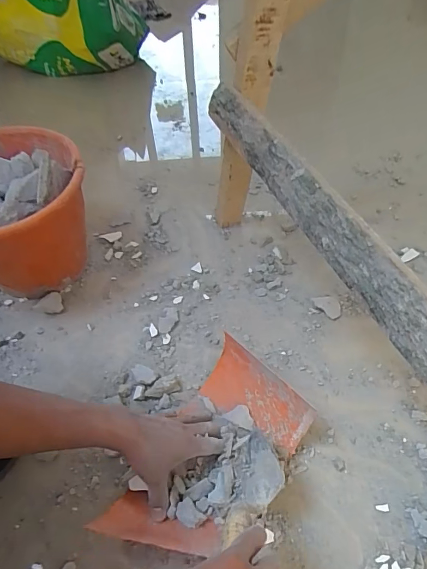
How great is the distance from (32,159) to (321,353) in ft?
1.853

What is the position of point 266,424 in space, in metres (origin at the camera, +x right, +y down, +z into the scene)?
(0.079, 0.209, 0.570)

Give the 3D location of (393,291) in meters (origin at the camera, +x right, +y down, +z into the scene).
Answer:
(0.182, 0.010, 0.394)

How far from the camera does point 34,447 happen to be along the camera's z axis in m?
0.402

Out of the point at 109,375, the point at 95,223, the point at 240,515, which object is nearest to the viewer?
the point at 240,515

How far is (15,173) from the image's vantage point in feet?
2.224

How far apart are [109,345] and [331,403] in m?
0.385

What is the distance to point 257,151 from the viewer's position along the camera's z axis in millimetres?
592

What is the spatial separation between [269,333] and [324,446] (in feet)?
0.704

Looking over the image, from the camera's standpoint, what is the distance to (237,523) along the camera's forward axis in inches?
15.36

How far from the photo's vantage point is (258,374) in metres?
0.571

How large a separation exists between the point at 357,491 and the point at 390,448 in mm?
84

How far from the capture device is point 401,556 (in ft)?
1.520

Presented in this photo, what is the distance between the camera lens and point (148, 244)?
87.3cm

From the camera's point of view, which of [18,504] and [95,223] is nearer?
[18,504]

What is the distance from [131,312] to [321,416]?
385 millimetres

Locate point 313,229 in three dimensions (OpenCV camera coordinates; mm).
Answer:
(123, -63, 491)

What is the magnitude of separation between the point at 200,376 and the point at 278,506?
0.755 feet

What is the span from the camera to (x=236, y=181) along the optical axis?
2.597ft

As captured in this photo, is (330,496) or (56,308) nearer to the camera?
(330,496)

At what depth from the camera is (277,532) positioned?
49.4 cm

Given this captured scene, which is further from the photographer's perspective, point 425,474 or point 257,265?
point 257,265

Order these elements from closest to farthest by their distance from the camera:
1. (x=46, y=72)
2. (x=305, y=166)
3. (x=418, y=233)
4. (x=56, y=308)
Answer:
(x=305, y=166)
(x=56, y=308)
(x=418, y=233)
(x=46, y=72)
